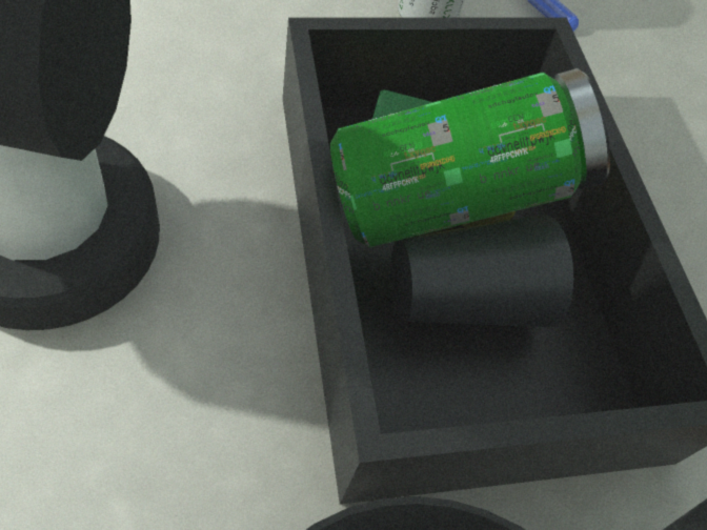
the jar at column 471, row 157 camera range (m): 0.371
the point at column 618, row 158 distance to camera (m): 0.443
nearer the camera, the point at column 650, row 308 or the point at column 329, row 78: point at column 650, row 308
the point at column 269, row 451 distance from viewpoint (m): 0.391
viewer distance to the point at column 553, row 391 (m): 0.432
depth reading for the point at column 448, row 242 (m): 0.406
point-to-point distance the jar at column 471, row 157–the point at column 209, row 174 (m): 0.199
